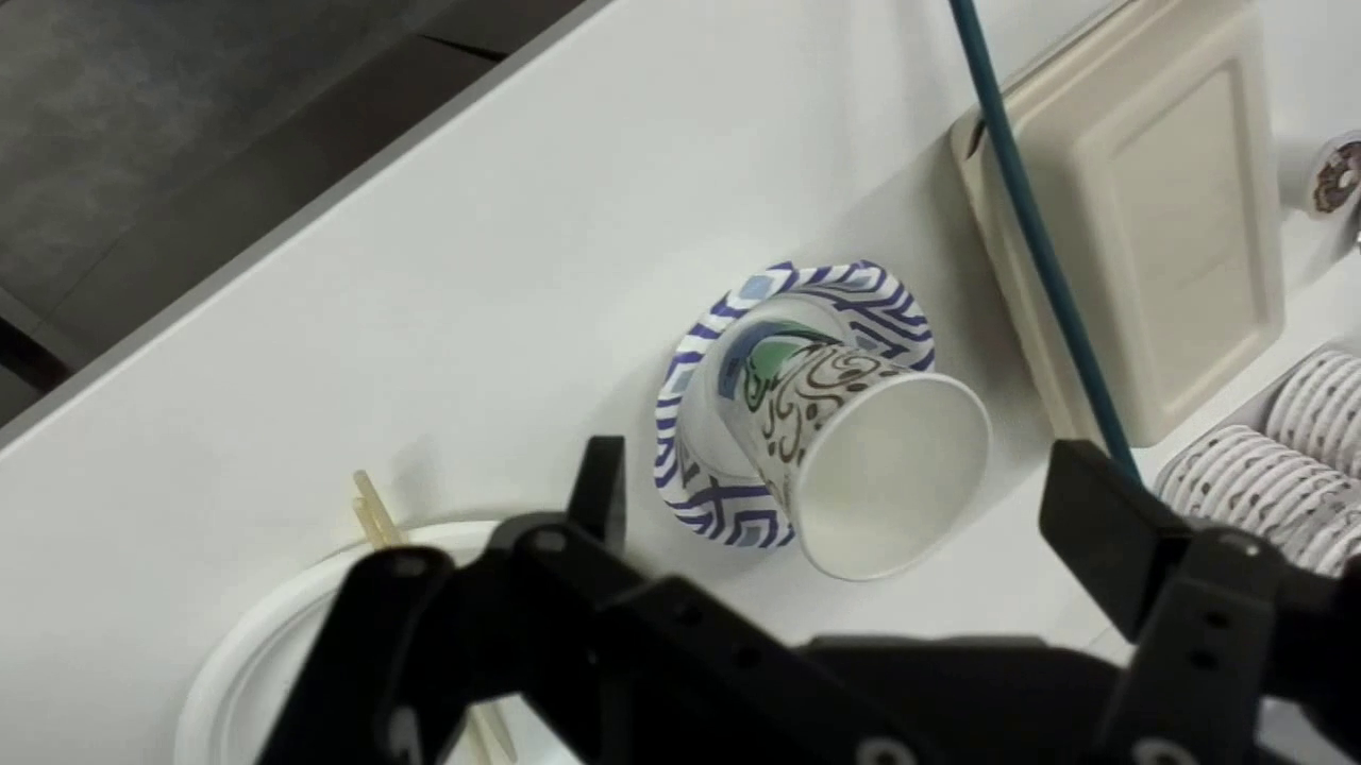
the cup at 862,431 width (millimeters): 108
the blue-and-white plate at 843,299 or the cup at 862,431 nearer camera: cup
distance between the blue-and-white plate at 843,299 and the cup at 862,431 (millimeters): 101
